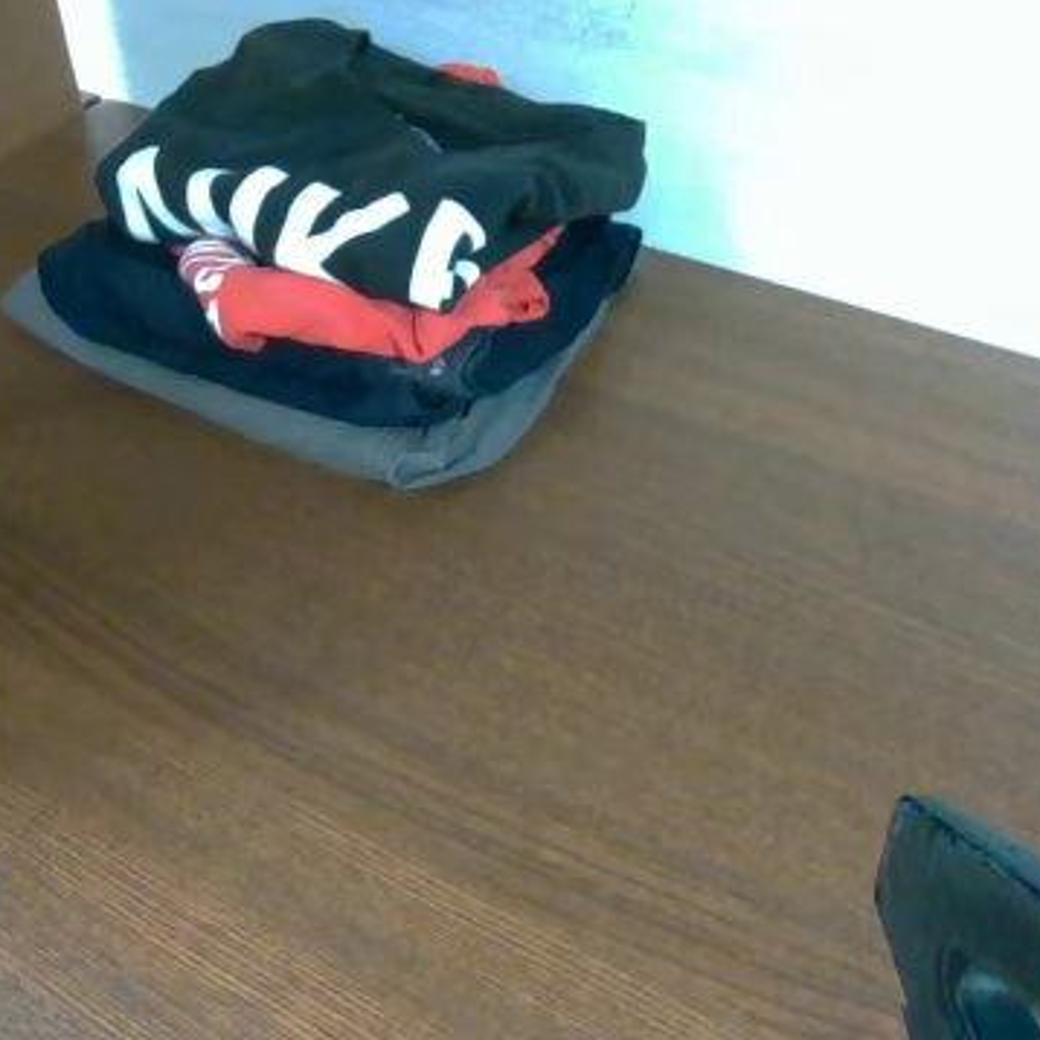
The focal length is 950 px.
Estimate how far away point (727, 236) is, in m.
0.580
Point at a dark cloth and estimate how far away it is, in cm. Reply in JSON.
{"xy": [318, 111], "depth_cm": 48.5}
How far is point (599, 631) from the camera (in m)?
0.402
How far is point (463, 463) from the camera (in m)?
0.445
